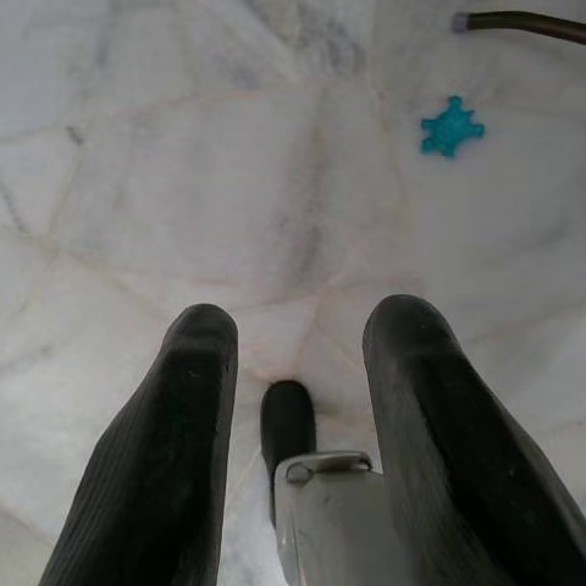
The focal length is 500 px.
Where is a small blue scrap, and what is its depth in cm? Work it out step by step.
Pixel: (451, 127)
Opposite edges: (421, 150), (473, 111)
Size in pixels = √((473 − 421)² + (150 − 111)²) = 65 px
True size ≈ 9.3 cm
Distance = focal length × true size ÷ size in pixels = 500 × 9.3 ÷ 65 = 71.5 cm
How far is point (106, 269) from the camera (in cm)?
66.1
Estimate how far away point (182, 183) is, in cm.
67.6
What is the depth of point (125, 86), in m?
0.69
